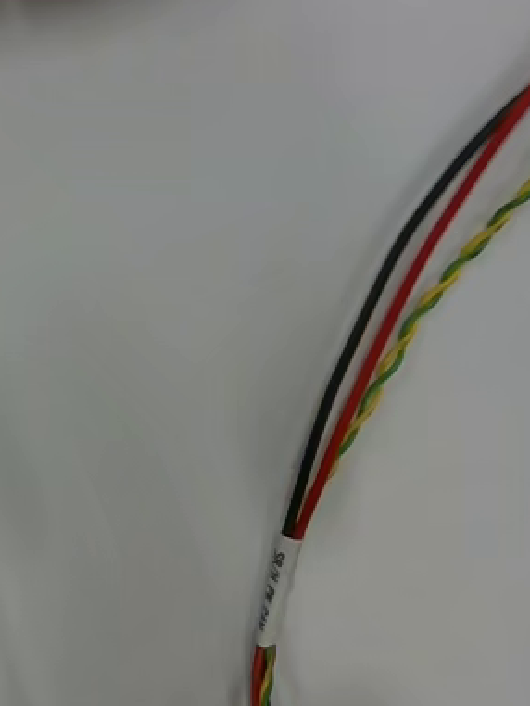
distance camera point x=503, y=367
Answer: 0.125 metres.
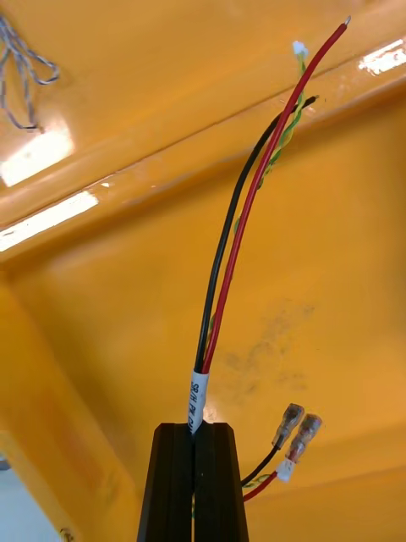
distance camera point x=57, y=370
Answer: 0.266 metres.
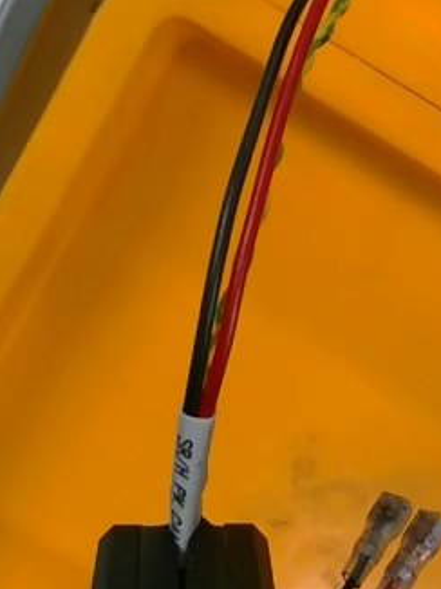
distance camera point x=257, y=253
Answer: 0.283 metres.
